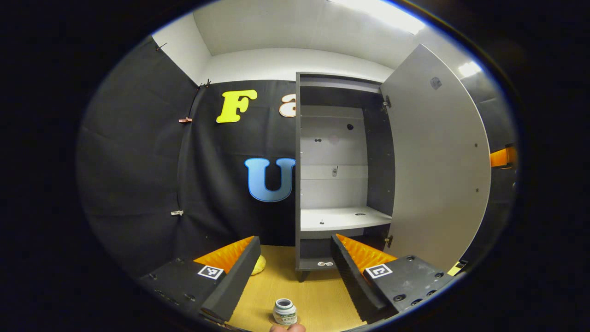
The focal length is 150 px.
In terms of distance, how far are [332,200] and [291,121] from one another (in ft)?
2.051

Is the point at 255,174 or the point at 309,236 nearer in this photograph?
the point at 309,236

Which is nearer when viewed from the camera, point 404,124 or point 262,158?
point 404,124

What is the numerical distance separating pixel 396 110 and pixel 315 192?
0.573 meters

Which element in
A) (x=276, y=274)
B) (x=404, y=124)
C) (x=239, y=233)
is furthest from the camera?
(x=239, y=233)

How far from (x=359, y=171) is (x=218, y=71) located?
1580 millimetres

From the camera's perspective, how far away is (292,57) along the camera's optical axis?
107.3 centimetres

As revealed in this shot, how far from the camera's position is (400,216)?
0.387m

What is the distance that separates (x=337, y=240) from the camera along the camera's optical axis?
0.428 ft

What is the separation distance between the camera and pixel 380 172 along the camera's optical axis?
0.586 meters

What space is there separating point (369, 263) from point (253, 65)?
1587 millimetres

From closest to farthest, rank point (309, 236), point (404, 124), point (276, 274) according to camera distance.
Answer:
point (404, 124) < point (276, 274) < point (309, 236)

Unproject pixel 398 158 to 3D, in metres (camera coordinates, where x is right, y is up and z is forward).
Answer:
(0.382, 0.037, 0.439)

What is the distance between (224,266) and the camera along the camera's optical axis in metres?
0.081

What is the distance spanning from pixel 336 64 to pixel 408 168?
4.440 ft

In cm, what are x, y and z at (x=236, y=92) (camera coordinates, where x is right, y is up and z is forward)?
(-43.8, 66.2, 95.2)

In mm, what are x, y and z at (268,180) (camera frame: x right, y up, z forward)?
(-155, -92, 903)

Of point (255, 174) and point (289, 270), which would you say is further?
point (255, 174)

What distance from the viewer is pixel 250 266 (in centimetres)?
10.6

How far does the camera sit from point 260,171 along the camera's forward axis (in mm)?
905

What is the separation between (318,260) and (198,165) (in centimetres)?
97.6

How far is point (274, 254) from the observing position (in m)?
0.739

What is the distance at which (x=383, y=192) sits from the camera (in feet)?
1.787
